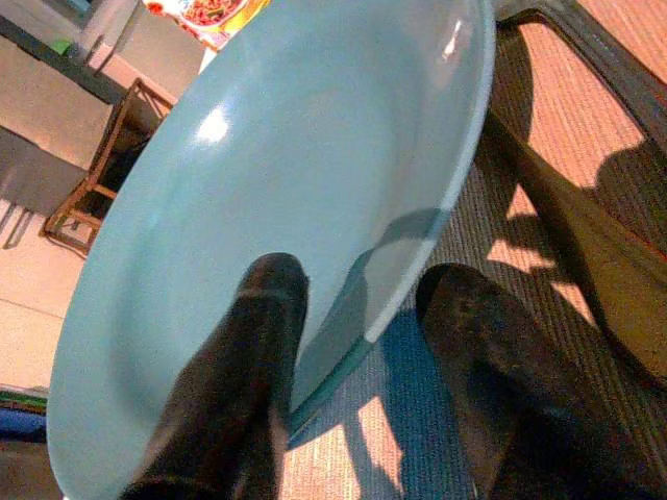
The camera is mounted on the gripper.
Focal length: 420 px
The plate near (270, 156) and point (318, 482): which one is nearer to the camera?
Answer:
Point (318, 482)
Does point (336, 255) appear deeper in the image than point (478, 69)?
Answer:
Yes
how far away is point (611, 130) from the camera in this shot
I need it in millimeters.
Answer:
112 mm
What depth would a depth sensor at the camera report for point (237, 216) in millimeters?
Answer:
201 mm
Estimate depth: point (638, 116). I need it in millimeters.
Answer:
108 mm
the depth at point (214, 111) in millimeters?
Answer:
243 mm
